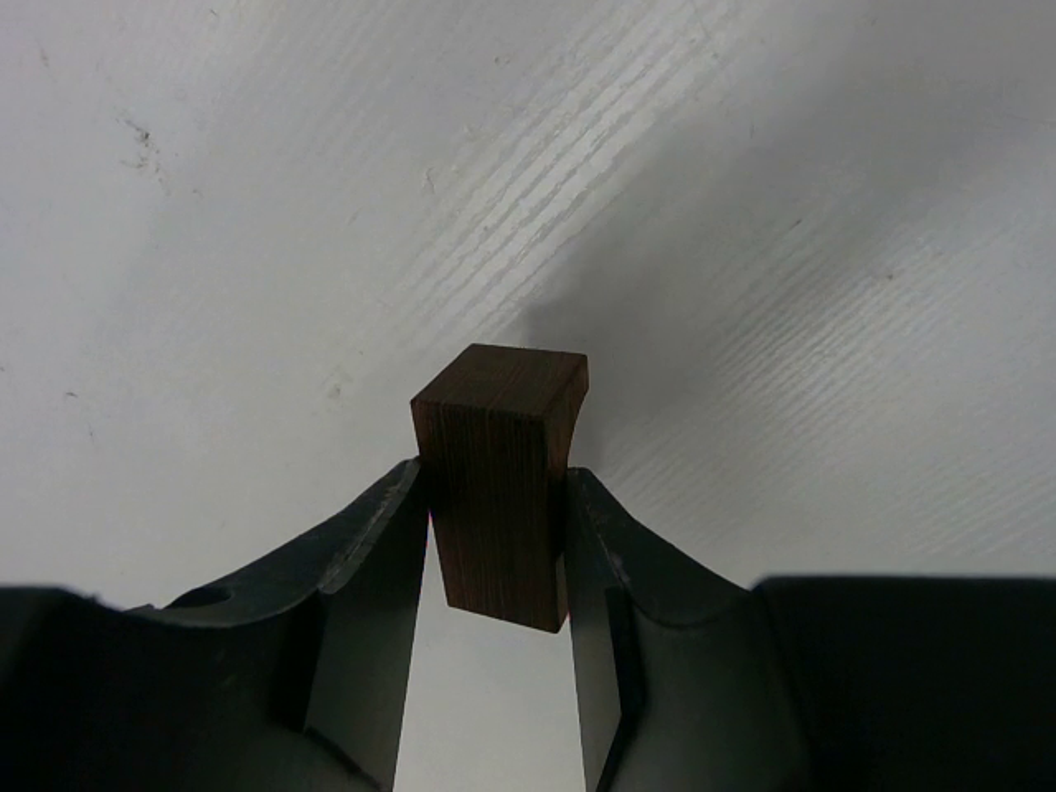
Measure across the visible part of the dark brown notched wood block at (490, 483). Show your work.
True size ≈ 6.2 cm
Edge pixels: (478, 612), (504, 349)
Apparent size = sqrt((504 - 478)^2 + (612 - 349)^2) = 264 px
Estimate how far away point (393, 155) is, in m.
0.17
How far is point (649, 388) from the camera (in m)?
0.18
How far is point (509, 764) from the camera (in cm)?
24.0
